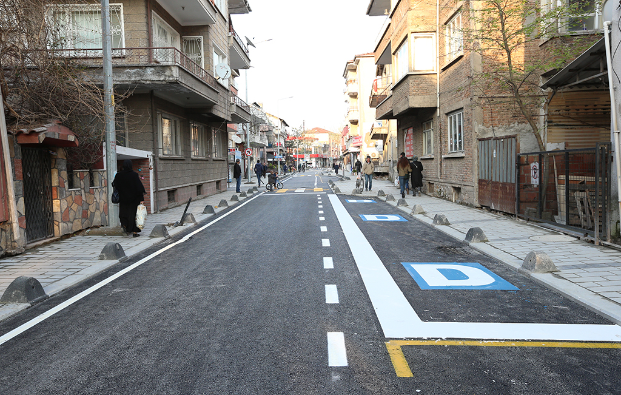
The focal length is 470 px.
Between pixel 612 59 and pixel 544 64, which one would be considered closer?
pixel 612 59

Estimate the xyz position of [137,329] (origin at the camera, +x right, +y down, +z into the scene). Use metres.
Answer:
(-1.70, 1.29, 4.61)

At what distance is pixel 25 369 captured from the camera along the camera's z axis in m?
3.77

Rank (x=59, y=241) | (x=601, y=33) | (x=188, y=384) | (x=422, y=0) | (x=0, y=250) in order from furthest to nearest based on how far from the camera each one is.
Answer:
(x=422, y=0) → (x=601, y=33) → (x=59, y=241) → (x=0, y=250) → (x=188, y=384)

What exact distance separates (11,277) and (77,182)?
4684mm

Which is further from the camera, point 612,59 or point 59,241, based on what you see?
point 59,241

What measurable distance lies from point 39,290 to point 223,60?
20.8m

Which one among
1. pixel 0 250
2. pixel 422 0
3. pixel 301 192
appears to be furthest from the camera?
pixel 301 192

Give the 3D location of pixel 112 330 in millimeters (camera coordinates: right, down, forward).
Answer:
(-1946, 1306, 4609)

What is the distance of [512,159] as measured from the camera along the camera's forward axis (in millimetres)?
12188

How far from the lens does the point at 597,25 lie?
12.9m

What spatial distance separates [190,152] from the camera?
2152 centimetres

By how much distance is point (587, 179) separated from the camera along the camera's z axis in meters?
8.88

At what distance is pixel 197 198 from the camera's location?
22.2 m

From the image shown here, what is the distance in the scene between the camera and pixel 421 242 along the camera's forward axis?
9.64 m

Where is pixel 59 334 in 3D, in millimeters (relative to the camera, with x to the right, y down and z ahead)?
(-2456, 1339, 4582)

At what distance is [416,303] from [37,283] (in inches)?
184

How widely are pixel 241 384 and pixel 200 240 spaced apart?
719 centimetres

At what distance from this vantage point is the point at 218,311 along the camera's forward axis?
5.10m

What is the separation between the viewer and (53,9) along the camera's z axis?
1095 centimetres

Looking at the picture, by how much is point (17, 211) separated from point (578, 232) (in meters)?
10.8

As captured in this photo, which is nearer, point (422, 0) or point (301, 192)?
point (422, 0)

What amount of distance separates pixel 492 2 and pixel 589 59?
3.93 m
